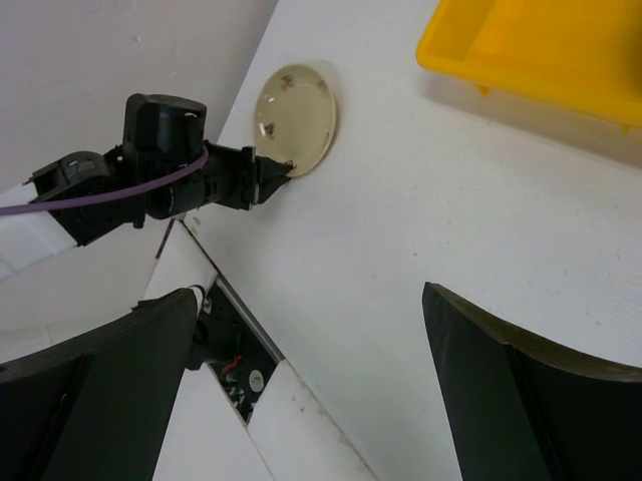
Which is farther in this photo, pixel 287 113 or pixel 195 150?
pixel 287 113

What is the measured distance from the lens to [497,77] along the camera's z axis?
1.033 ft

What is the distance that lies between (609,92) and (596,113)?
61 millimetres

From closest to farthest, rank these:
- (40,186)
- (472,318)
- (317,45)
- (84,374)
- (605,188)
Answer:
(84,374) < (472,318) < (605,188) < (40,186) < (317,45)

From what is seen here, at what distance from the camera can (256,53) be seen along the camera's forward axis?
66.6 cm

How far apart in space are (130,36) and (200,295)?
0.417 metres

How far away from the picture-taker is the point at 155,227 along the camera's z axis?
77.3cm

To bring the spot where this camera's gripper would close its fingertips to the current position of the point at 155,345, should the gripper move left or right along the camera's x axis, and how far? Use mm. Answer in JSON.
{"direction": "left", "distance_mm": 43}

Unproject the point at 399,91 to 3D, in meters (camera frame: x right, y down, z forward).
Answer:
(0.088, -0.174, 0.453)

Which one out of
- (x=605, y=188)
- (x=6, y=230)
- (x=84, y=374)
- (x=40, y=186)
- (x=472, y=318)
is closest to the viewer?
(x=84, y=374)

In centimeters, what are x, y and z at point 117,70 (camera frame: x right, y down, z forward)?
(-31.7, -26.7, 60.6)

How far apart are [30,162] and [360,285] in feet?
1.766

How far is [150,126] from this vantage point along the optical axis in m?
0.361

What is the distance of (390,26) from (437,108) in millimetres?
139

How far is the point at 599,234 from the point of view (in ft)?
1.002

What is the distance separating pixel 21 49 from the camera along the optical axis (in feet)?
1.739

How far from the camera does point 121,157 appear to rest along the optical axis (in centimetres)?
38.5

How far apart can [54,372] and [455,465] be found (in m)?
0.373

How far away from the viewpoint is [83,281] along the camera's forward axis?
0.740 m

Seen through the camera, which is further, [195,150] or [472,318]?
[195,150]

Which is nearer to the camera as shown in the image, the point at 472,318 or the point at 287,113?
the point at 472,318

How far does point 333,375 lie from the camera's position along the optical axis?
0.462 m

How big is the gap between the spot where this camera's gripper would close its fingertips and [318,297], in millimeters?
349

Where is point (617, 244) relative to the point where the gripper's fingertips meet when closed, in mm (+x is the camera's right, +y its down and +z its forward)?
(228, -19, 148)

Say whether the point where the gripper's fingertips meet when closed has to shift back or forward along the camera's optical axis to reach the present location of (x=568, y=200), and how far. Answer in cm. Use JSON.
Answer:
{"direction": "forward", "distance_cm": 17.4}

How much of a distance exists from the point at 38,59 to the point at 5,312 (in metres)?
0.428

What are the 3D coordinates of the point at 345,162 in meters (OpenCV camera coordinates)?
(0.028, -0.100, 0.495)
